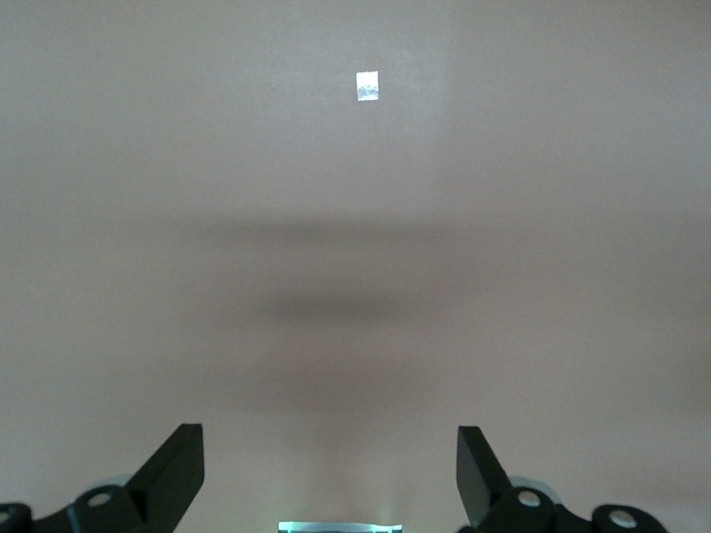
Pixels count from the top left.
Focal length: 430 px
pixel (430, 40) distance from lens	480 mm
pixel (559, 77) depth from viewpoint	496 mm
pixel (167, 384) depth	597 mm
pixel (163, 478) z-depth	119 mm
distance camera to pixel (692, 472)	674 mm
